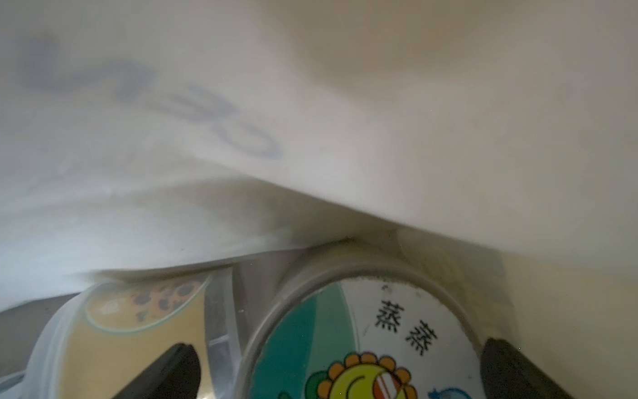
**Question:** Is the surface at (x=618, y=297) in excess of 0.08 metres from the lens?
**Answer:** yes

